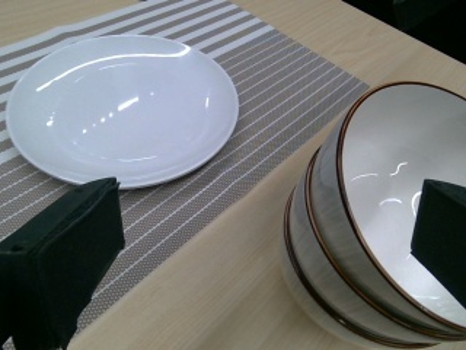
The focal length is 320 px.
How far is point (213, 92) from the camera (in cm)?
32.3
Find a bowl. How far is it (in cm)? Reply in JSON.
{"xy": [402, 142], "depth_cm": 18.3}
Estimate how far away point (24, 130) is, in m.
0.259
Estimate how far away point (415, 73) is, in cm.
41.4
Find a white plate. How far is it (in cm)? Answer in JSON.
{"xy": [124, 102], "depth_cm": 30.4}
